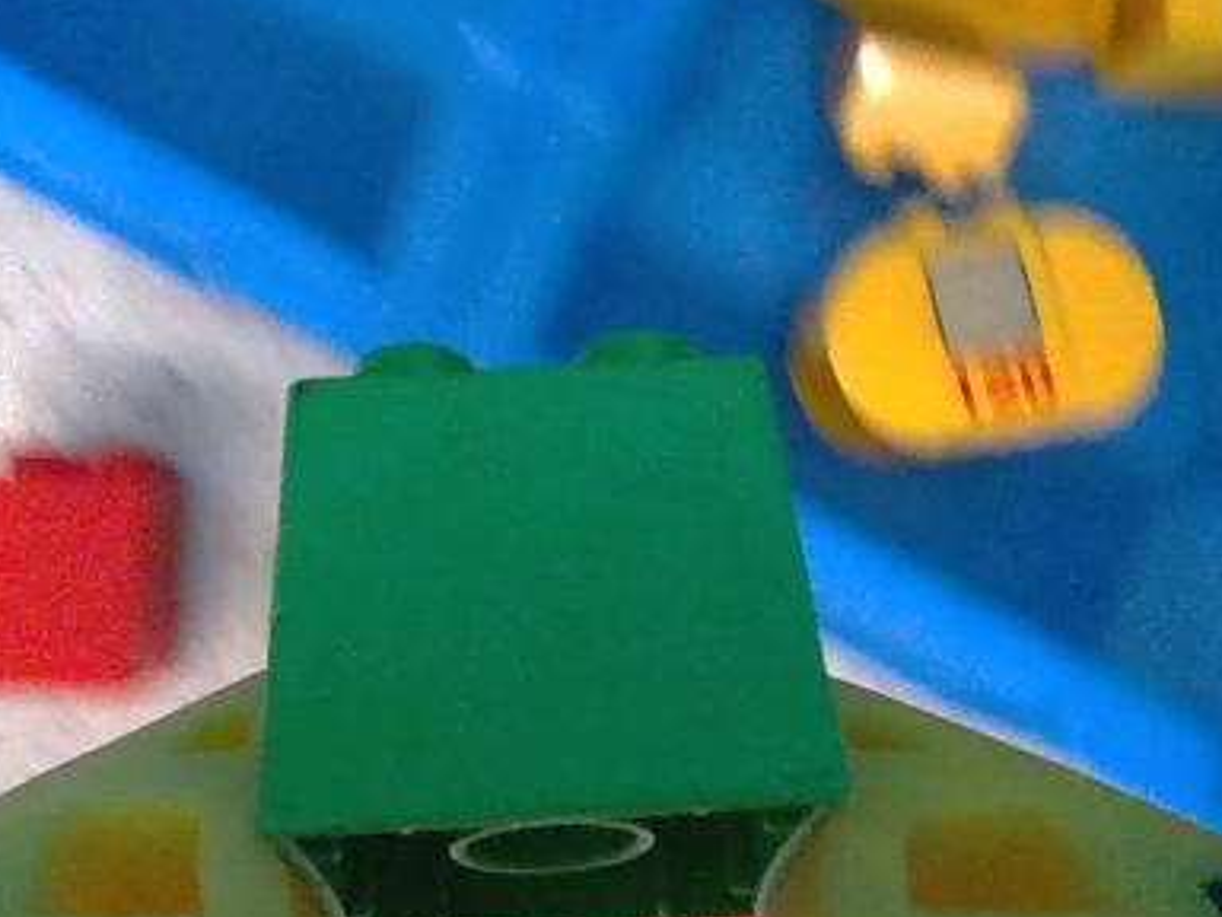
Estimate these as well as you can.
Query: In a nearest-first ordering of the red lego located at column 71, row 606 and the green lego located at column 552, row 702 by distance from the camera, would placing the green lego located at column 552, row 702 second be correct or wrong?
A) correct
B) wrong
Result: B
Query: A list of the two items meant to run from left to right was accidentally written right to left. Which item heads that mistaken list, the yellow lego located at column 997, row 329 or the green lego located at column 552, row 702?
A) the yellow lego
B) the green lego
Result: A
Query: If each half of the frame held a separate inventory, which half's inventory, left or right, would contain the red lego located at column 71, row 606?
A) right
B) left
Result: B
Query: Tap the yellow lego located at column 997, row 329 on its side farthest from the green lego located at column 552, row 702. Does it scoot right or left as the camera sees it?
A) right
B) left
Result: B
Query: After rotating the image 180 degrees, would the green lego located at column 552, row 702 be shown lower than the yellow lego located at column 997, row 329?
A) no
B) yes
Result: A
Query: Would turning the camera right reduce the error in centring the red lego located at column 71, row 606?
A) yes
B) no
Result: B
